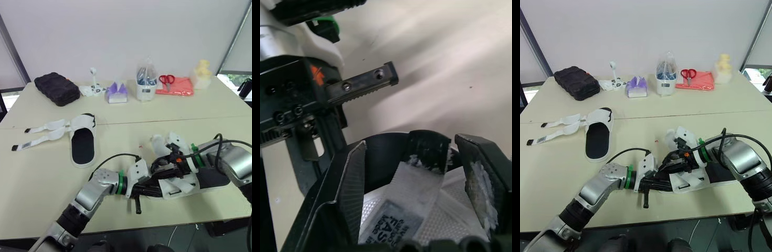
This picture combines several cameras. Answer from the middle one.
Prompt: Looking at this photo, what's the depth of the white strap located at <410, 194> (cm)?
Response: 9 cm

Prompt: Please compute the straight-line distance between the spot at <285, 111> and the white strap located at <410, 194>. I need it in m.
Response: 0.07 m

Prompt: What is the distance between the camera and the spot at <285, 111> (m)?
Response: 0.10 m

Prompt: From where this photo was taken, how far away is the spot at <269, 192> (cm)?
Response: 18 cm

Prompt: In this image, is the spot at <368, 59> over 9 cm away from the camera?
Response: Yes

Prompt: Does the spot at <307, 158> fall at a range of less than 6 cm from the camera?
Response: No

